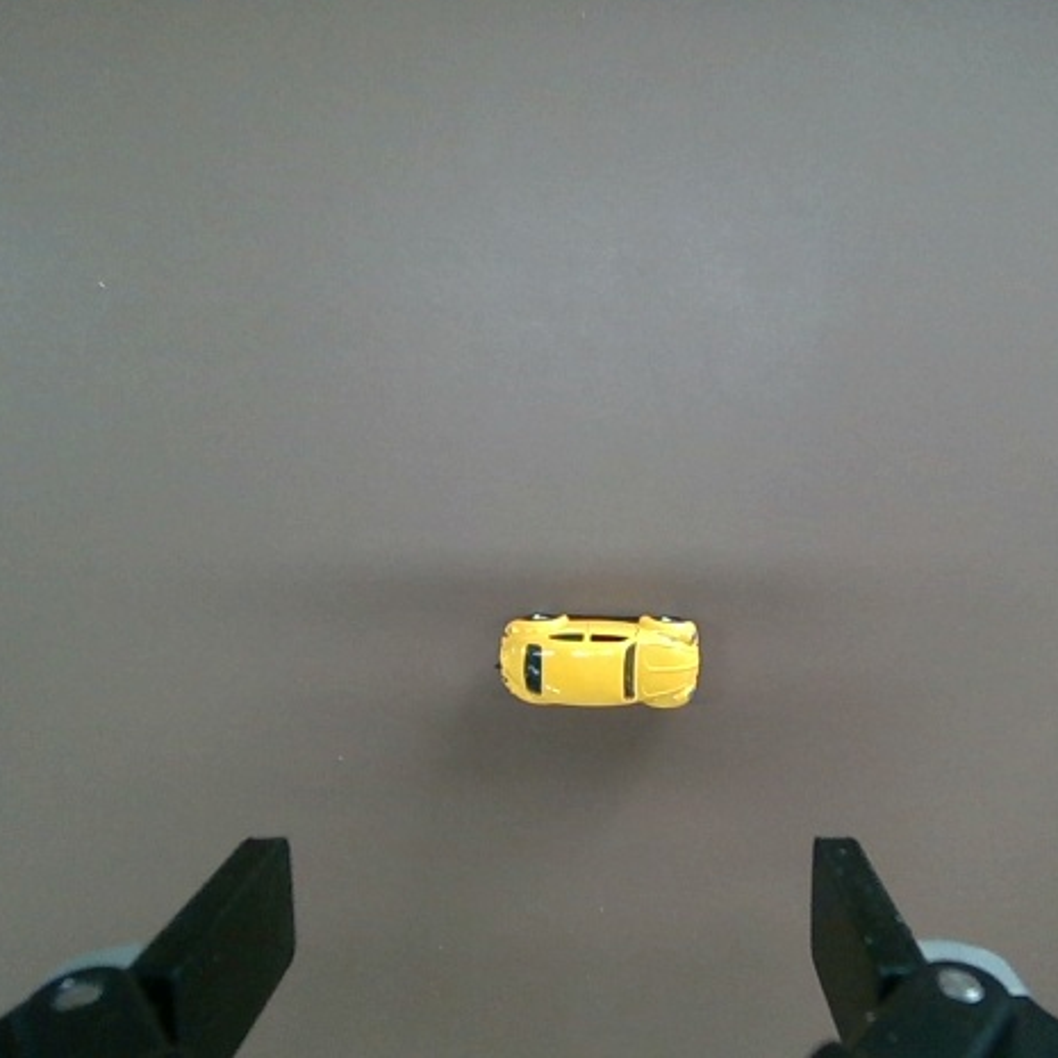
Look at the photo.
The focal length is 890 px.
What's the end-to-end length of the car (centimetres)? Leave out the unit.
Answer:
10.5
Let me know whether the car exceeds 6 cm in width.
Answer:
No
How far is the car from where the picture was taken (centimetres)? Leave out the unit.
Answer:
44.6
